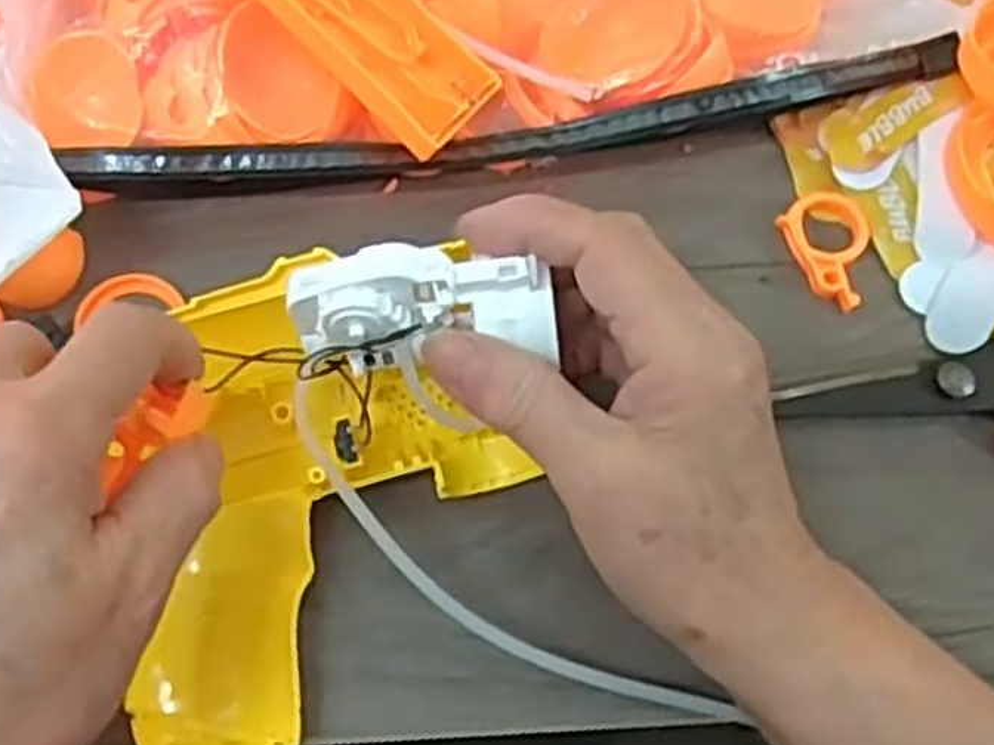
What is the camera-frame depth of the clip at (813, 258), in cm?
33.8
